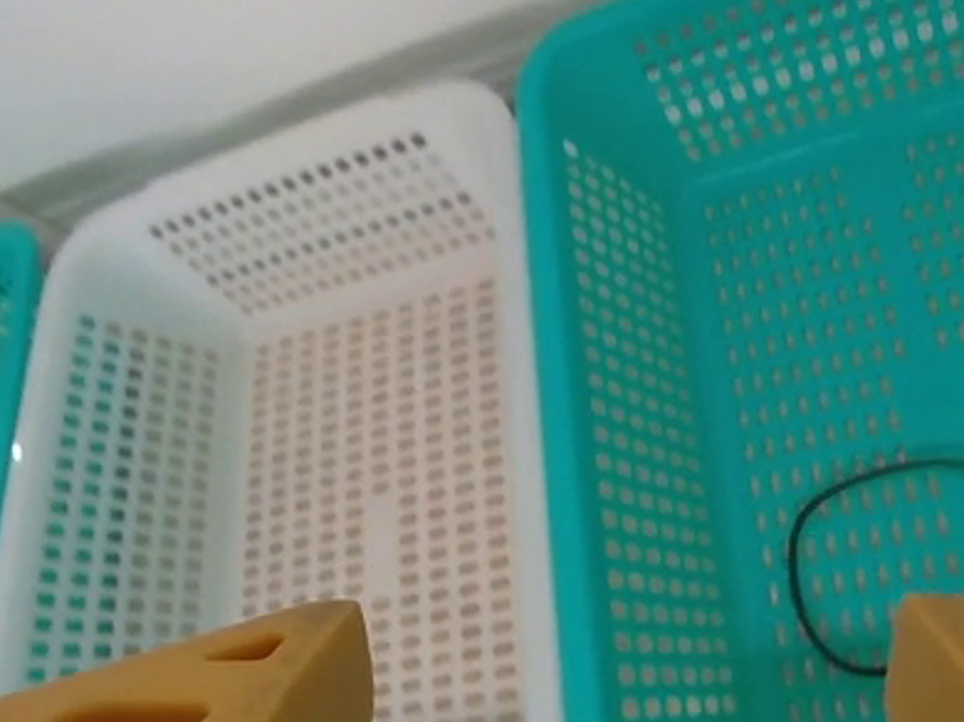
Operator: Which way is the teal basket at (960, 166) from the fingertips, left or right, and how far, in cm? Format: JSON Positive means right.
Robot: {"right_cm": 14.7}
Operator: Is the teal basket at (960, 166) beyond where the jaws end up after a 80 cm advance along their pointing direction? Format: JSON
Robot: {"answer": false}
